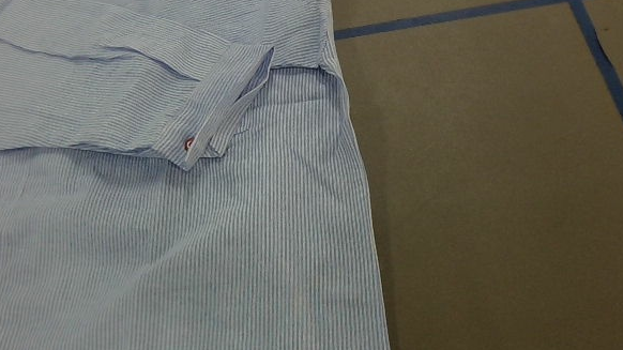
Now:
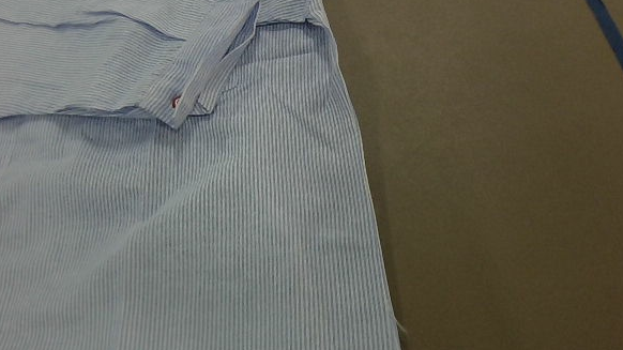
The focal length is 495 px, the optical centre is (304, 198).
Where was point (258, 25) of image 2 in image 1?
[272, 68]
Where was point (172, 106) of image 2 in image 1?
[185, 148]
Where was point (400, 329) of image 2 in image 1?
out of view
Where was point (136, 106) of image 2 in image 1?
[149, 148]
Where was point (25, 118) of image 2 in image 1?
[38, 150]
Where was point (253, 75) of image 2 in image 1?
[265, 119]
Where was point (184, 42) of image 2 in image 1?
[199, 82]
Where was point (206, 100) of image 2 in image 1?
[217, 143]
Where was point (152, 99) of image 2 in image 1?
[165, 141]
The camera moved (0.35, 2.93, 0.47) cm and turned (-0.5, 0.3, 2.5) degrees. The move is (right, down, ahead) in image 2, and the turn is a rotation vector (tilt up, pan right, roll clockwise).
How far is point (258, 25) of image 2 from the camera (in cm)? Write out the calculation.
In image 1: (272, 68)
Lens distortion: small
Without the rotation = (272, 68) rotated by (0.5, -0.3, -2.5) degrees = (264, 65)
Disparity in y = 65 - 25 = 40 px
Pixels from centre = 65 - 198 = -133 px
Depth = (focal length * move down - pixels from centre * move ahead) / disparity = (495 * 2.93 - (-133) * 0.47) / 40 = (1450.35 - (-62.51)) / 40 = 1512.86 / 40 = 37.8 cm
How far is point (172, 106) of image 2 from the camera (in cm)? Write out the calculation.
In image 1: (185, 148)
Lens distortion: small
Without the rotation = (185, 148) rotated by (0.5, -0.3, -2.5) degrees = (180, 149)
Disparity in y = 149 - 106 = 43 px
Pixels from centre = 149 - 198 = -49 px
Depth = (focal length * move down - pixels from centre * move ahead) / disparity = (495 * 2.93 - (-49) * 0.47) / 43 = (1450.35 - (-23.03)) / 43 = 1473.38 / 43 = 34.3 cm
